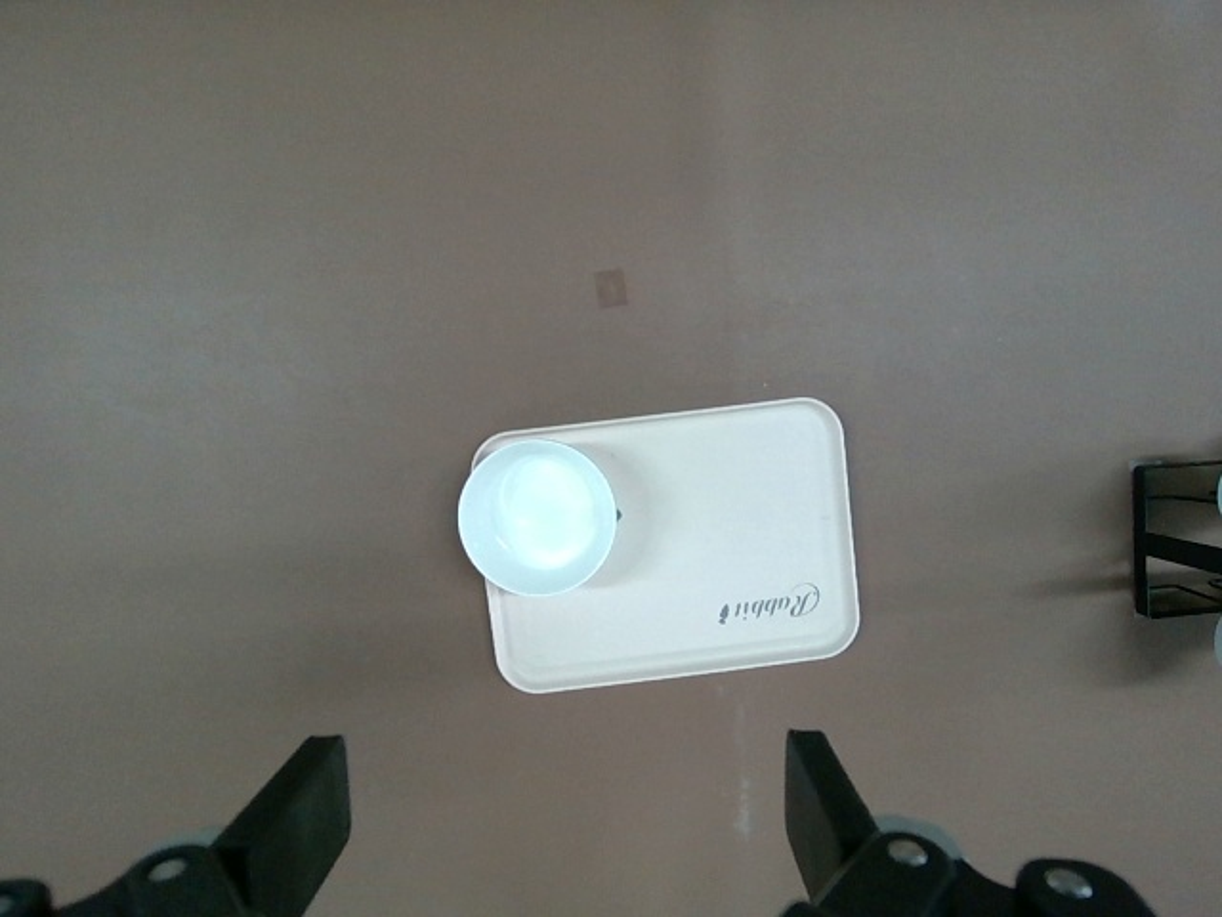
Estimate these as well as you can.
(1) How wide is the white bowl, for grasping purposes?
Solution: 4.7 inches.
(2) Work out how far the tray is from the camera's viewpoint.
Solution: 24.3 inches.
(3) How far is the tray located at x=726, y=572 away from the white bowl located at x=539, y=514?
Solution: 6.4 inches.
